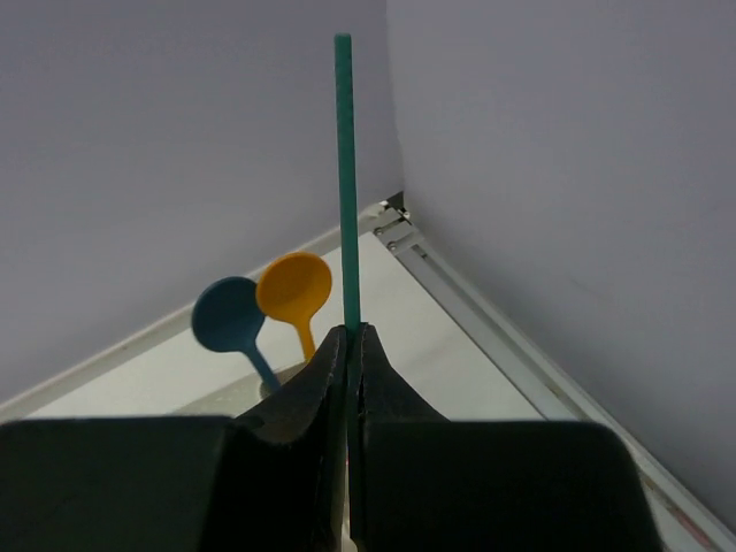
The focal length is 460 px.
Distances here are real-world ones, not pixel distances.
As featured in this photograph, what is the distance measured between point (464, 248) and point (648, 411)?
22.5cm

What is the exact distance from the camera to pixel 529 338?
0.435m

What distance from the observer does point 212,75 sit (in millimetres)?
360

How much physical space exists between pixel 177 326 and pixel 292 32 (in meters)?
0.308

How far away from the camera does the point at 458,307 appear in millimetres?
461

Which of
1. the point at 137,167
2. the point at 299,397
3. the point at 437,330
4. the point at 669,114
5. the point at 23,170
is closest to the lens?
the point at 299,397

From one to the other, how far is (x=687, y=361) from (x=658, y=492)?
114 millimetres

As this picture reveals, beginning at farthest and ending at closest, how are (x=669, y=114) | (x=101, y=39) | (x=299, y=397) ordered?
(x=101, y=39) > (x=669, y=114) > (x=299, y=397)

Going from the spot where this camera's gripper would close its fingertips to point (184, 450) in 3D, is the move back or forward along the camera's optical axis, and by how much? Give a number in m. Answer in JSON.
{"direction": "back", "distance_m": 0.116}

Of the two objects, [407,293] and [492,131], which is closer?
[492,131]

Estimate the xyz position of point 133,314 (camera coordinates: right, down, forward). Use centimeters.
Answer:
(-24.6, 3.7, 47.1)

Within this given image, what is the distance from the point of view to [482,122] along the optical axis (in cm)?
35.7

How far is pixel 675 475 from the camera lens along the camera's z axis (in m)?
0.341

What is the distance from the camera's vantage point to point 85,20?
0.294 m

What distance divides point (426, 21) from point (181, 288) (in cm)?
34.8

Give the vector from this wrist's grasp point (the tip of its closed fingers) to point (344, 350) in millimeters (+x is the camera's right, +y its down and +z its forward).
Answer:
(-2, 0, -28)

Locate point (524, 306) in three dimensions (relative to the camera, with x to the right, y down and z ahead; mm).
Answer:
(147, 26, 430)

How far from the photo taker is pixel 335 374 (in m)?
0.102

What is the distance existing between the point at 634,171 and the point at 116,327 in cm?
47.7

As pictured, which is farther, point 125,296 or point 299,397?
point 125,296

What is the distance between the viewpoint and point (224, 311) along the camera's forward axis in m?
0.229

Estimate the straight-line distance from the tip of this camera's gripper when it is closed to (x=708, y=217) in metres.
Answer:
0.199

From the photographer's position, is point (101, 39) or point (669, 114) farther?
point (101, 39)

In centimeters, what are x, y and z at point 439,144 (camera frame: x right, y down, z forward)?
(6.6, -12.9, 43.3)

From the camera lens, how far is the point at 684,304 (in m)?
0.265

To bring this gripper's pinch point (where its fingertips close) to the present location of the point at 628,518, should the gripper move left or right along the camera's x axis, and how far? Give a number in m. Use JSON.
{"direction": "right", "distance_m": 0.022}

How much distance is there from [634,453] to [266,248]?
399 mm
